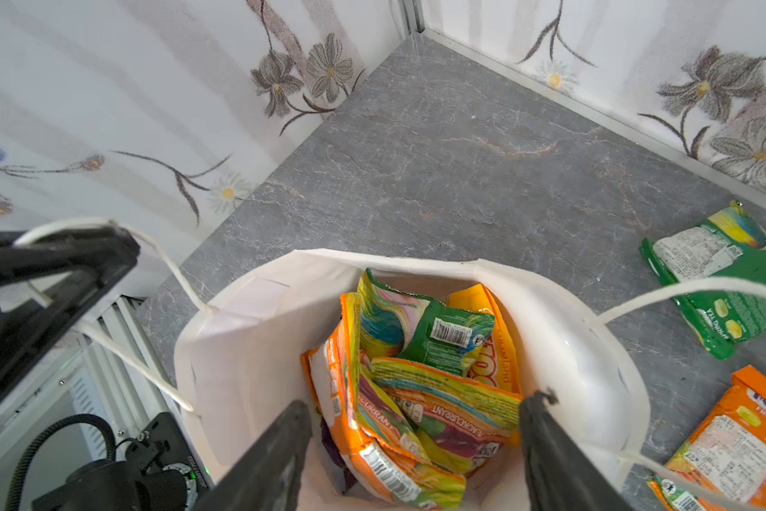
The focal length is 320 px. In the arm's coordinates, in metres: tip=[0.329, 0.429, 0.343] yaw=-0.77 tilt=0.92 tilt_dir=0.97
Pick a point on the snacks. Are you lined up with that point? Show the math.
Snacks: pixel (416, 391)
Where the gripper would land, going straight down: (449, 405)
Gap right in the picture ≈ -0.021 m
Gap up in the picture ≈ 0.009 m
Picture right, in the arm's axes = (cos(yaw), sin(yaw)) = (cos(-0.77), sin(-0.77)) = (0.718, -0.696)
Picture up, in the arm's axes = (-sin(yaw), cos(yaw)) = (0.696, 0.718)
Move = gap right × picture right + gap up × picture up = -0.021 × (0.718, -0.696) + 0.009 × (0.696, 0.718) = (-0.009, 0.021) m
Goal = tip + move = (0.329, 0.429) + (-0.009, 0.021) = (0.320, 0.450) m
Length of the move = √((-0.009)² + 0.021²) = 0.023 m
Lined up (within 0.02 m)? 0.023 ≥ 0.02, so no
